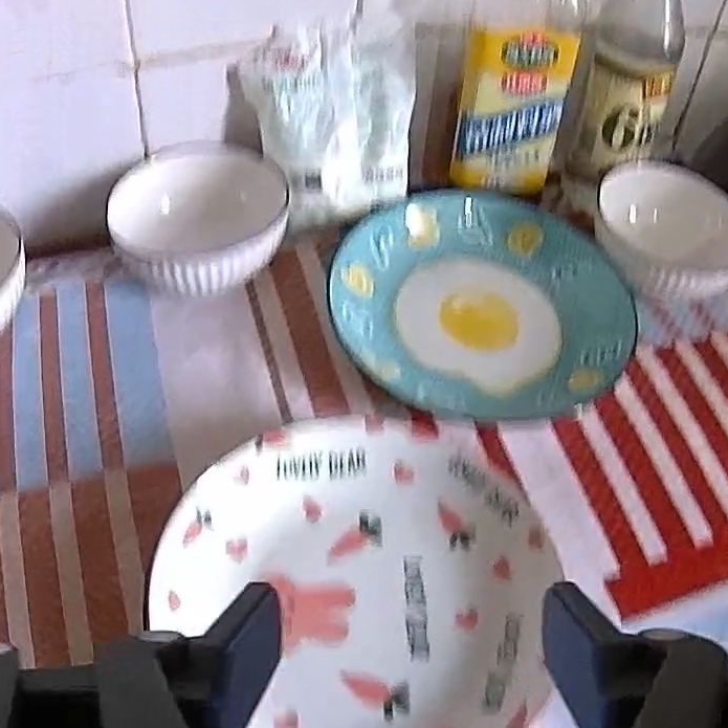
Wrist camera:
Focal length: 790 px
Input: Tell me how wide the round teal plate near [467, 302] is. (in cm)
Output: roughly 19.3 centimeters
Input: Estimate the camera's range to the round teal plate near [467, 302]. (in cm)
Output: roughly 50.2 centimeters
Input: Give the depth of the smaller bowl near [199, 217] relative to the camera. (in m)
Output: roughly 0.489 meters
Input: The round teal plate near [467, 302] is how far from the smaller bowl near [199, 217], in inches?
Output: roughly 7.2 inches
